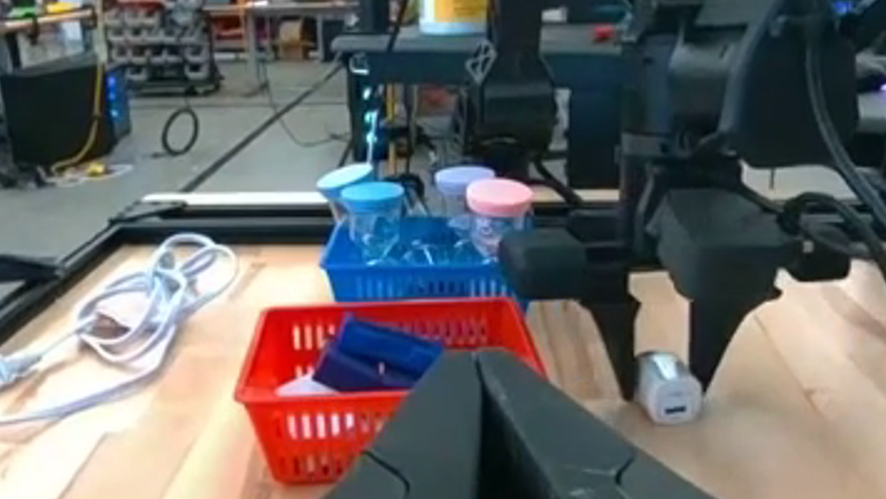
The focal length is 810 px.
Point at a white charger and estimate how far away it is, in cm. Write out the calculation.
Pixel: (670, 395)
Opposite edges: (668, 355), (668, 422)
Apparent span = 422 − 355 = 67 px
Real span ≈ 3.7 cm
Depth = focal length × real span / apparent span = 810 × 3.7 / 67 = 44.7 cm
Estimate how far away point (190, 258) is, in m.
0.653
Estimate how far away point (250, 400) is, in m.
0.385
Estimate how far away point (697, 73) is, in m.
0.362
